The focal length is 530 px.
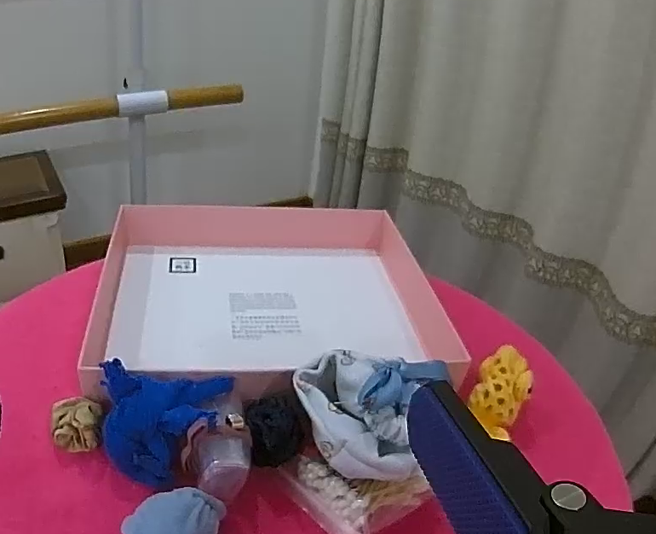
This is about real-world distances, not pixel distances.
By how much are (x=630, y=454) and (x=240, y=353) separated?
108.7 centimetres

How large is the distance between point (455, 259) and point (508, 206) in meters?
0.232

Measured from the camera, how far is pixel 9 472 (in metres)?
0.320

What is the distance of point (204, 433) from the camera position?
0.337 meters

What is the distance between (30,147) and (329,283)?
1213 millimetres

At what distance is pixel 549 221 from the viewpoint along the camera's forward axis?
113.6 centimetres

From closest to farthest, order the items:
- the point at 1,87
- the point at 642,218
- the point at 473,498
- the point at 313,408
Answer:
the point at 473,498 → the point at 313,408 → the point at 642,218 → the point at 1,87

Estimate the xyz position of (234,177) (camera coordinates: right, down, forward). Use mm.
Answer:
(-314, -305, 1791)

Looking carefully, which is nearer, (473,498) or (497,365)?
(473,498)

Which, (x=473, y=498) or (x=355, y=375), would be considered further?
(x=355, y=375)

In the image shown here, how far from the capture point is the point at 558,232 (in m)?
1.130

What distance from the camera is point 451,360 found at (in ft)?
1.393

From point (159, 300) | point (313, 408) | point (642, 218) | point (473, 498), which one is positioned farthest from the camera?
point (642, 218)

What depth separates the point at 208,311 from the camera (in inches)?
19.46

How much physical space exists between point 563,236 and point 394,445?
3.169 ft

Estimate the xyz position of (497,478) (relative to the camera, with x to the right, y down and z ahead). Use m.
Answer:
(0.031, 0.036, 0.085)

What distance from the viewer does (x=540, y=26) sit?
1.030 meters

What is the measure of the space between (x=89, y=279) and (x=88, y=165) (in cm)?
113.0

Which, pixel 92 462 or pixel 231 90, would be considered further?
pixel 231 90

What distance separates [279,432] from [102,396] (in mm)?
139

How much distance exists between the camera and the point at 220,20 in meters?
1.440

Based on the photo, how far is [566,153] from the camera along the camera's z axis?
41.17 inches

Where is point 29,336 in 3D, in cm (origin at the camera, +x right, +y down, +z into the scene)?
(-26.4, 6.8, 42.8)
